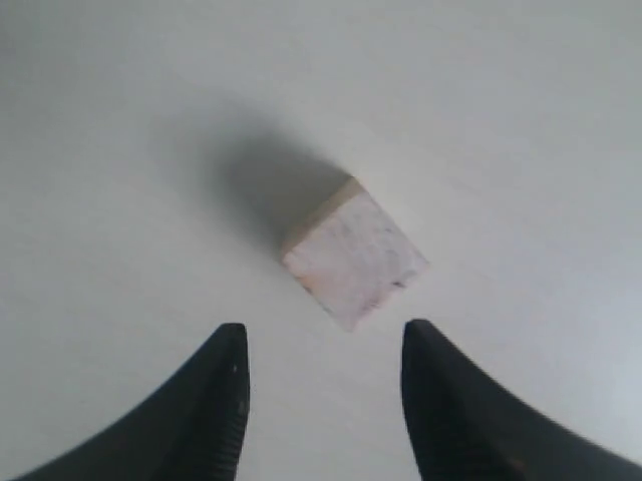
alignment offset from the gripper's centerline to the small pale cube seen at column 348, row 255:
Right: 0.9 cm, up: 0.2 cm.
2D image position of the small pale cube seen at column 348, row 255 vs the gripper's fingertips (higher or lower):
Higher.
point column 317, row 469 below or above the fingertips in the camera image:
Below.
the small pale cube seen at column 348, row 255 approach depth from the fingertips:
5.7 cm.
